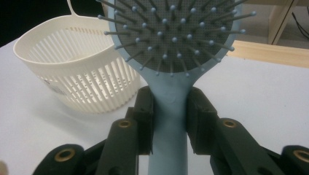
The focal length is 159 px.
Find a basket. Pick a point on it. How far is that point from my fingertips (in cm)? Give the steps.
Where the fingertips would meet: at (166, 96), depth ≈ 11.2 cm
Basket: at (73, 73), depth ≈ 17.2 cm
Ahead = object depth − fingertip depth = 17.2 − 11.2 = 6.0 cm
Right of the fingertips ≈ -9.7 cm
Down from the fingertips ≈ -2.2 cm
Total distance = √(ahead² + right² + down²) = √(6.0² + (-9.7)² + (-2.2)²) = 11.6 cm
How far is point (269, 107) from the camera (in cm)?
21.6
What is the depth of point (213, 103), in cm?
23.0
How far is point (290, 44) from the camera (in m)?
1.37
